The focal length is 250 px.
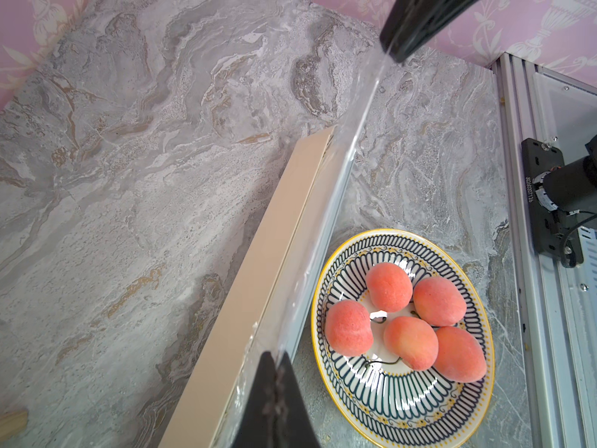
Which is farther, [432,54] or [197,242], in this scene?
[432,54]

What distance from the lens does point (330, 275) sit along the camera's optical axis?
0.29m

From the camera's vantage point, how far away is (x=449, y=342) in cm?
27.8

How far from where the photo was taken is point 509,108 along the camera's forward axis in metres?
0.51

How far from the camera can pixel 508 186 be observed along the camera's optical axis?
0.44 m

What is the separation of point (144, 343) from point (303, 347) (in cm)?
16.5

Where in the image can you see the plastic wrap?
(365, 104)

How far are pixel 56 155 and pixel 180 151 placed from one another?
0.14 m

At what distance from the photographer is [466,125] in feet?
1.52

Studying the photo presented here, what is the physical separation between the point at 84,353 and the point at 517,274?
543 mm

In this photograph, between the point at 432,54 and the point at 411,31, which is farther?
the point at 432,54

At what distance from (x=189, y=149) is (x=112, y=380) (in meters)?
0.25

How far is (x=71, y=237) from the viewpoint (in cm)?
25.0

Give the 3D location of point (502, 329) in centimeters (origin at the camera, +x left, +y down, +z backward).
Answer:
(-26.0, 12.7, -35.2)

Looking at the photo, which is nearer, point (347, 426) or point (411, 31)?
point (411, 31)

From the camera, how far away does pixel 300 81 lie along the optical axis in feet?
1.32

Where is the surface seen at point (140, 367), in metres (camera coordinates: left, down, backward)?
(0.155, 0.131, -0.234)

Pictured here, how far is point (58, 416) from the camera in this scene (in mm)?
206
